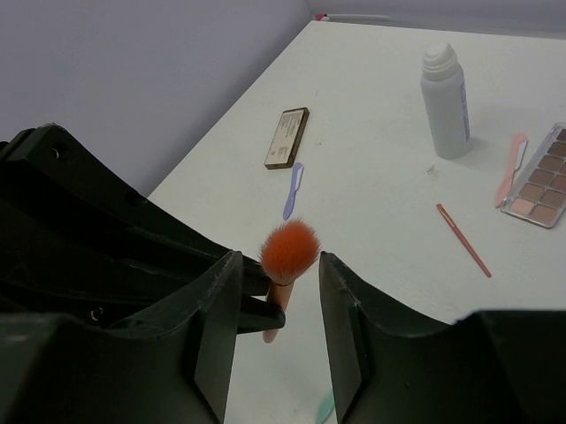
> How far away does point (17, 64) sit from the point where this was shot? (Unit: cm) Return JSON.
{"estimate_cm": 54.2}
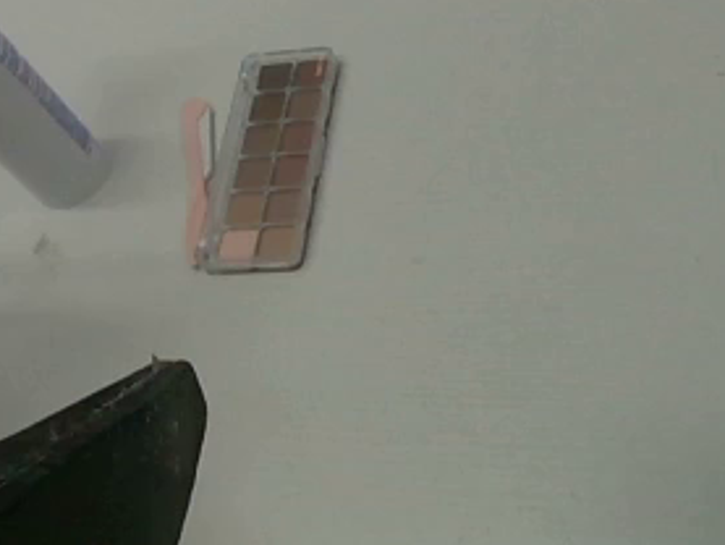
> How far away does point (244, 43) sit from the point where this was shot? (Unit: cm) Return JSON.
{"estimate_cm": 58.6}
